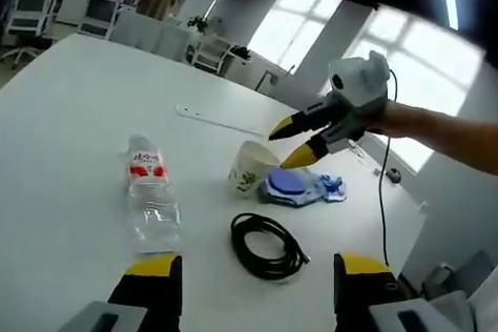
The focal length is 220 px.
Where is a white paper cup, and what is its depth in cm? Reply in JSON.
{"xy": [255, 161], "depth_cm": 34.1}
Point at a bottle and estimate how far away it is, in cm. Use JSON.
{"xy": [152, 204], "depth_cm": 20.9}
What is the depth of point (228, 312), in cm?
19.3
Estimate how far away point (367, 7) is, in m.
2.419
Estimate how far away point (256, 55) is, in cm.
409.9
